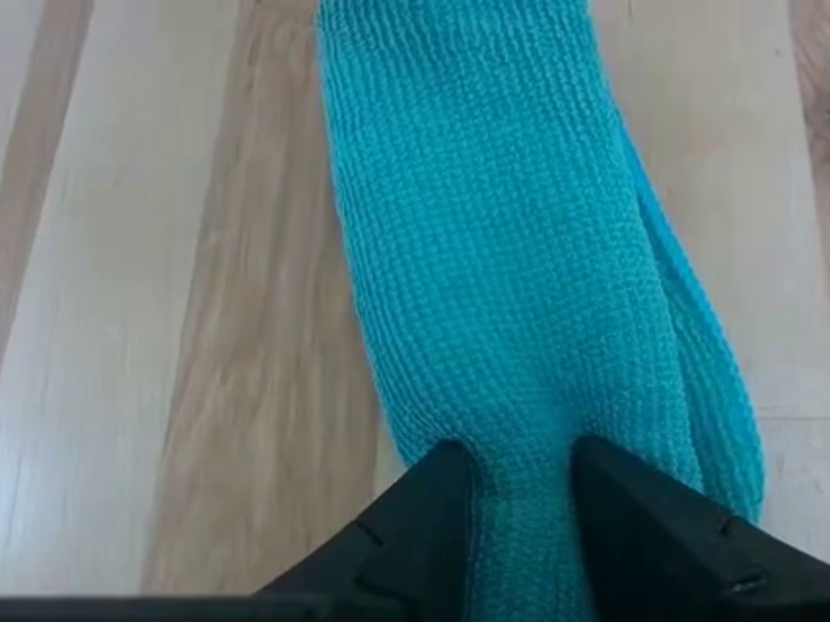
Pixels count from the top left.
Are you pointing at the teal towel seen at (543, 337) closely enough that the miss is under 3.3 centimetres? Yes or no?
yes

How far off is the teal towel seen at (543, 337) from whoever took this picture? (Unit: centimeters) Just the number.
11.4

